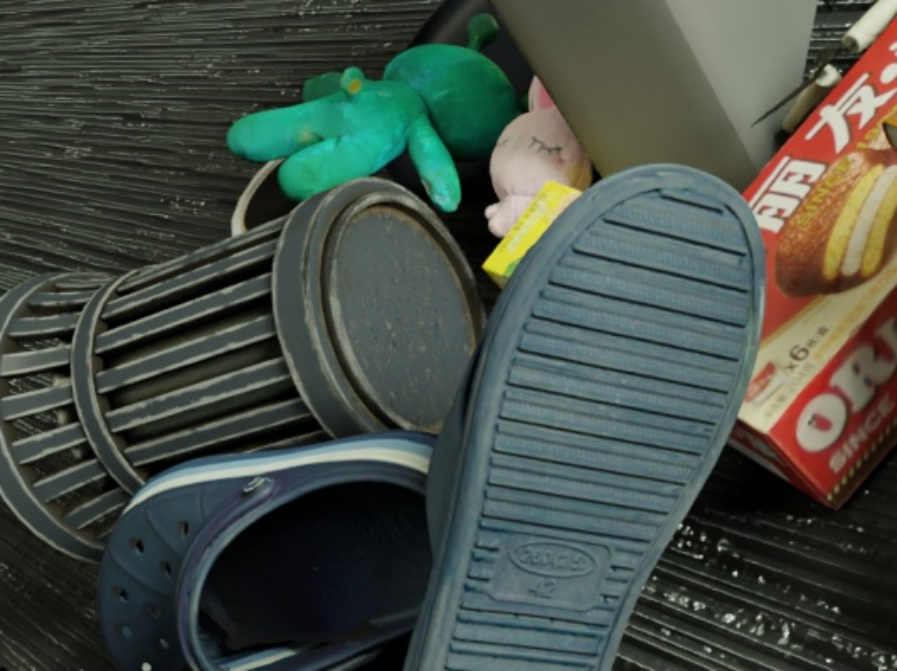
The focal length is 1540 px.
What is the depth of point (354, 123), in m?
0.793
